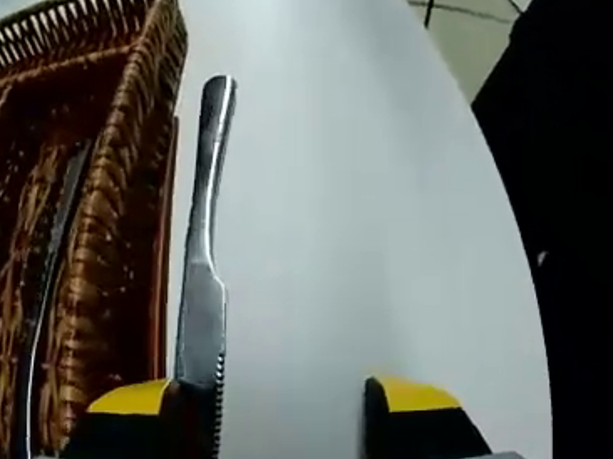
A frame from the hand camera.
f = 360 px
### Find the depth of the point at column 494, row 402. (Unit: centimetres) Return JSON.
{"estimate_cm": 12.5}

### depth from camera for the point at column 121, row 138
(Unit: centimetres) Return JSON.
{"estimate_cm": 11.4}

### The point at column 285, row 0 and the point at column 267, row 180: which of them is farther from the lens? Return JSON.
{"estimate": "point at column 285, row 0"}

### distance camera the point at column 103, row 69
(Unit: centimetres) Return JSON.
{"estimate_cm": 14.1}

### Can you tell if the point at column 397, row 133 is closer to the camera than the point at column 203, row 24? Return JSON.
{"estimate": true}

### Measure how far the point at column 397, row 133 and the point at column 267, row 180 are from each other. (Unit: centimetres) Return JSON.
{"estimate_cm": 7.7}

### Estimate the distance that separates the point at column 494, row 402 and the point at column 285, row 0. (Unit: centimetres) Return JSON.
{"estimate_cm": 30.2}

